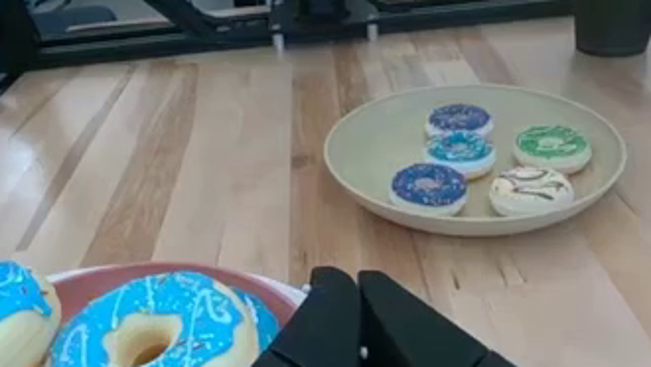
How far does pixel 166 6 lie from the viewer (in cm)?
73.1

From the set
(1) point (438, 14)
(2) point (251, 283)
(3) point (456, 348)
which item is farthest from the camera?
(1) point (438, 14)

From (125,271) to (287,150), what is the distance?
200 mm

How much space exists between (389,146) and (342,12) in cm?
29.2

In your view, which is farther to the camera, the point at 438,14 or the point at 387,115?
the point at 438,14

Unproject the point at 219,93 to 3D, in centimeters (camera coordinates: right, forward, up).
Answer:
(-10.5, 63.3, 8.9)

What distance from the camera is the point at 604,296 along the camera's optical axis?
1.123ft

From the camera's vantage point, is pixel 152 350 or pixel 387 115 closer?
pixel 152 350

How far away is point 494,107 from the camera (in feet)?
1.704

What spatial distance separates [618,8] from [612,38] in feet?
0.103

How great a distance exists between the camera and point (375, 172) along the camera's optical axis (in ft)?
1.493

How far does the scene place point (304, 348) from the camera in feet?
0.247

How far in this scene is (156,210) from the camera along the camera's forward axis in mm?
451

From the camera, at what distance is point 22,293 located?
24.4 centimetres

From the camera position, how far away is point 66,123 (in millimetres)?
602

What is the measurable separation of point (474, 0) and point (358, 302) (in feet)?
2.511

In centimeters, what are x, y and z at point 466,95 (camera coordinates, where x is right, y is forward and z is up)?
(11.4, 53.0, 7.1)

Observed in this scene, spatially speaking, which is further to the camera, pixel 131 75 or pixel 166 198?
pixel 131 75

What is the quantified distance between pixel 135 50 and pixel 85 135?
20.6cm

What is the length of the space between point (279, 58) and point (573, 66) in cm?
29.9

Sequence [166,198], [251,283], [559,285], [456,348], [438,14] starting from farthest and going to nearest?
[438,14], [166,198], [559,285], [251,283], [456,348]

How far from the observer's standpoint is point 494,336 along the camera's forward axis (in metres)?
0.322

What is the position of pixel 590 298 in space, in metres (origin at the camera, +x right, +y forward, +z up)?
(0.138, 0.341, -0.060)
